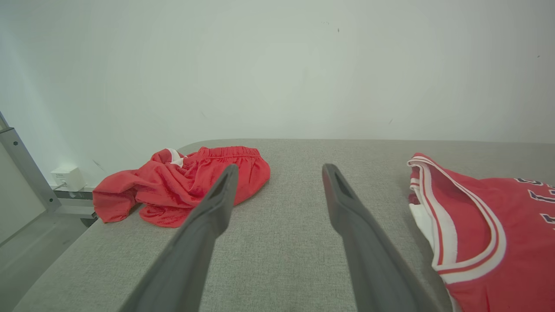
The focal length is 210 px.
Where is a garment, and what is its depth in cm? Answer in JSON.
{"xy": [168, 184], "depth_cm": 28.0}
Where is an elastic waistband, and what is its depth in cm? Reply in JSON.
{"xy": [234, 151], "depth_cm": 30.9}
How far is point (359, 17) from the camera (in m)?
0.522
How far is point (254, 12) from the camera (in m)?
0.535
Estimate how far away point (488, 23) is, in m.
0.500
